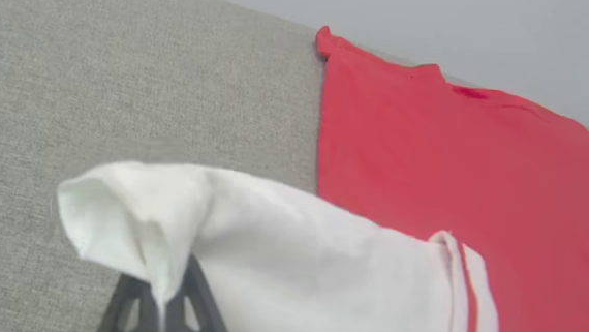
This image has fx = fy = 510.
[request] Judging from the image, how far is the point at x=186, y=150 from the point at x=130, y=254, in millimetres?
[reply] 164 millimetres.
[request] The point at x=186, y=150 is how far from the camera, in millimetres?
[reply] 244 millimetres.
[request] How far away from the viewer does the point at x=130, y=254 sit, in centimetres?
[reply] 8.4 centimetres.
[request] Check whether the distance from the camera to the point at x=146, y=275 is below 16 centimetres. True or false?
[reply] True.
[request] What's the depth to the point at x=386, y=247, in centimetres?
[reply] 13.9 centimetres.
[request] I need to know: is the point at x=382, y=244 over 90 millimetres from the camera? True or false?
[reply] True.
